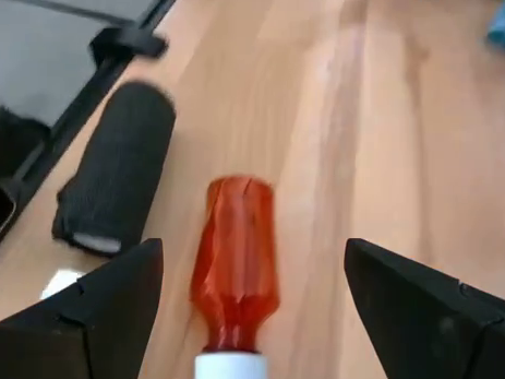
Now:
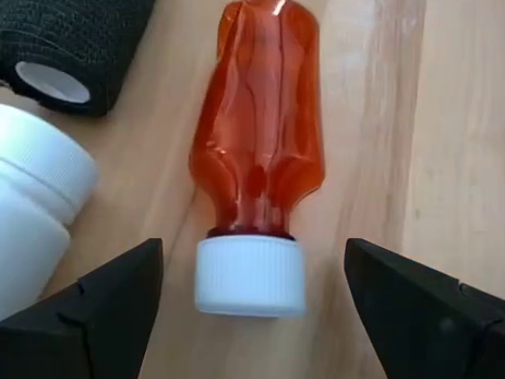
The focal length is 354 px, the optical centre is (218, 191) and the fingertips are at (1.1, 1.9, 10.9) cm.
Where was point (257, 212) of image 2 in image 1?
[234, 335]
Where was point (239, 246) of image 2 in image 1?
[223, 360]
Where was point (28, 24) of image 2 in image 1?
[85, 210]
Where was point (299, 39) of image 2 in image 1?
[259, 209]
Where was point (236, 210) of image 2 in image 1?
[220, 334]
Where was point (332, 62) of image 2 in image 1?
[287, 206]
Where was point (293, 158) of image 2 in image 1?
[256, 296]
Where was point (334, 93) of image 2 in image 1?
[289, 227]
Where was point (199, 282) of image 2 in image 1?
out of view
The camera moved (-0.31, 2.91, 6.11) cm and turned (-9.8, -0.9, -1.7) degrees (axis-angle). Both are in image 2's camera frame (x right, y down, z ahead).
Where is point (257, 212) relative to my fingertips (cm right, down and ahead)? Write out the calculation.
Match in image 1: (234, 335)
Lens distortion: small
With the camera's turn undone = (234, 335) rotated by (9.8, 0.9, 1.7) degrees = (235, 269)
Shift in y = 269 - 212 = 57 px
Pixels from centre = 269 - 191 = 78 px
Depth = (focal length * move down - pixels from centre * move ahead) / shift = (354 * 2.91 - 78 * 6.11) / 57 = (1030.14 - 476.58) / 57 = 553.56 / 57 = 9.7 cm
Right of the camera = (x - centre x) * depth / focal length = (257 - 218) * 9.7 / 354 = 1.1 cm
Down from the camera = (y - centre y) * depth / focal length = (212 - 191) * 9.7 / 354 = 0.6 cm
Offset = (right, down, depth) - fingertips = (1.1, 0.6, 9.7) - (1.1, 1.9, 10.9) = (0.0, -1.3, -1.2) cm
If I closed now, would that point be between the fingertips? maybe
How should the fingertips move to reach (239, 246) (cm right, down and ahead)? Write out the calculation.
Match in image 1: (223, 360)
Lens distortion: small
With the camera's turn undone = (223, 360) rotated by (9.8, 0.9, 1.7) degrees = (224, 291)
Shift in y = 291 - 246 = 45 px
Pixels from centre = 291 - 191 = 100 px
Depth = (focal length * move down - pixels from centre * move ahead) / shift = (354 * 2.91 - 100 * 6.11) / 45 = (1030.14 - 611) / 45 = 419.14 / 45 = 9.3 cm
Right of the camera = (x - centre x) * depth / focal length = (239 - 218) * 9.3 / 354 = 0.6 cm
Down from the camera = (y - centre y) * depth / focal length = (246 - 191) * 9.3 / 354 = 1.4 cm
Offset = (right, down, depth) - fingertips = (0.6, 1.4, 9.3) - (1.1, 1.9, 10.9) = (-0.5, -0.5, -1.6) cm
If I closed now, would that point be between the fingertips? yes
